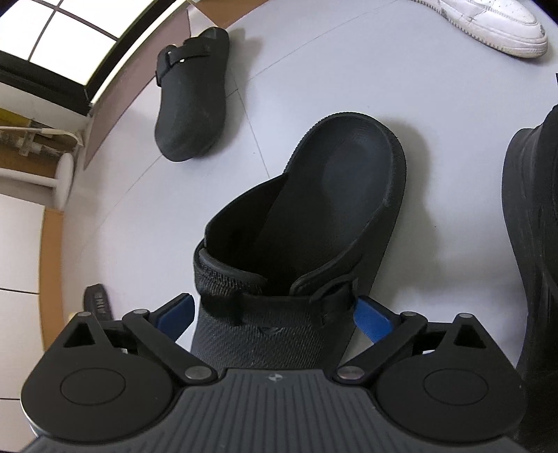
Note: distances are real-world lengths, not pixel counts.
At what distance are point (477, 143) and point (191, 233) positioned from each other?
0.322 meters

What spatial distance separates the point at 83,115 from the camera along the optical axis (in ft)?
2.654

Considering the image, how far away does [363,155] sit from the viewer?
0.170 metres

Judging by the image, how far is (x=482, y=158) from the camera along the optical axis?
0.155 meters

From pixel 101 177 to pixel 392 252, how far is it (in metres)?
0.671

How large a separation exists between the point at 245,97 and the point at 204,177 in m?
0.119

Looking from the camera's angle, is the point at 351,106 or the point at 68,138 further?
the point at 68,138

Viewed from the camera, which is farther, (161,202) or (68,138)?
(68,138)

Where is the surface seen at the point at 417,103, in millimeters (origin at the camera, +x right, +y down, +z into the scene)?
(131, -126, 189)

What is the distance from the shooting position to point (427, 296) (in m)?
0.170

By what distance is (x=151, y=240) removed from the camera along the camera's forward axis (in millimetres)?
360

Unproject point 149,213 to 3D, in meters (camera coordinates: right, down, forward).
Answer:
(-0.196, -0.043, 0.375)

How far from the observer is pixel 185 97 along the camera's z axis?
0.884ft

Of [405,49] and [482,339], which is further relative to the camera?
[405,49]

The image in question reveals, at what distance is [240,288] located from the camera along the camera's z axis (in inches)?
4.61

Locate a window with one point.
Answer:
(52, 41)

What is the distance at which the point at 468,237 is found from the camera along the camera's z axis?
15.8 centimetres

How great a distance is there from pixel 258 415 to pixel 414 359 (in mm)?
44
